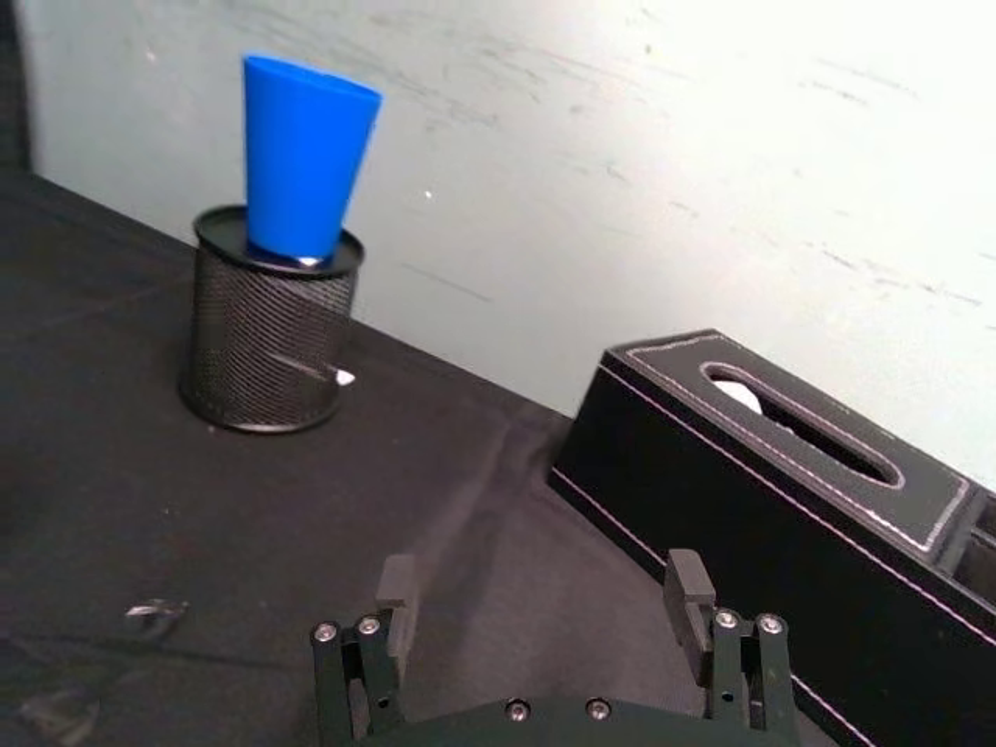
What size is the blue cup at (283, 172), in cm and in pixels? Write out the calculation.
Actual span: about 9.3 cm
Endpoints: (260, 247), (315, 70)
Span in the image = sqrt((315 - 260)^2 + (247 - 70)^2) = 185 px
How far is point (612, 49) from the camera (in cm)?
57.3
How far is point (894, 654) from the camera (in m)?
0.249
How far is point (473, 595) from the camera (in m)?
0.278
